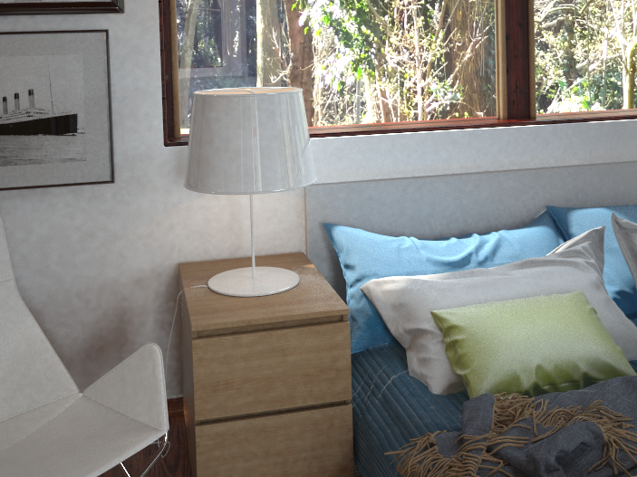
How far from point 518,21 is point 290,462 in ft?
5.86

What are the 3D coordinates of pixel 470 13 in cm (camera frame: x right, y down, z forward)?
(59, -85, 292)

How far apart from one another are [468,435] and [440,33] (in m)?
1.57

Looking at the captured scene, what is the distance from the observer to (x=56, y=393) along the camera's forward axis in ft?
7.42

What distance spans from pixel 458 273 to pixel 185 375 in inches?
35.6

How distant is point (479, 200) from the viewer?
2.92 meters

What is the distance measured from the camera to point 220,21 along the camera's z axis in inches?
107

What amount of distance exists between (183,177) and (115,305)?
47 centimetres

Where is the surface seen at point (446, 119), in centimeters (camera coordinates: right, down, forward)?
(49, -45, 300)

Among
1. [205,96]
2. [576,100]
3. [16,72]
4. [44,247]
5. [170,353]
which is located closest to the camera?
[205,96]

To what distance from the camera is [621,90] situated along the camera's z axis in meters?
3.15

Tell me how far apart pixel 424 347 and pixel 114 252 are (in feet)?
3.51

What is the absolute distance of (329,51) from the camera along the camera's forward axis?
2.84m

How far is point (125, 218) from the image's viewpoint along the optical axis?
105 inches

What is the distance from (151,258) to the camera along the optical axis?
2.73 metres

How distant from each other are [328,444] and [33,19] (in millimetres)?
1563

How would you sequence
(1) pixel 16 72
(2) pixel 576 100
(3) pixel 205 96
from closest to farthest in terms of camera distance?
(3) pixel 205 96 → (1) pixel 16 72 → (2) pixel 576 100

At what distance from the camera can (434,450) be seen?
1.95 m

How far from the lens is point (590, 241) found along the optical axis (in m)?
2.64

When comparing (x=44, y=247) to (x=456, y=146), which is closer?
(x=44, y=247)

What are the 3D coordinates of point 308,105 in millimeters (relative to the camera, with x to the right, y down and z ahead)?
(-37, -482, 2866)

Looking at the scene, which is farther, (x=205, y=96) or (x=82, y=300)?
(x=82, y=300)

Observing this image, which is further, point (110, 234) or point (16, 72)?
point (110, 234)
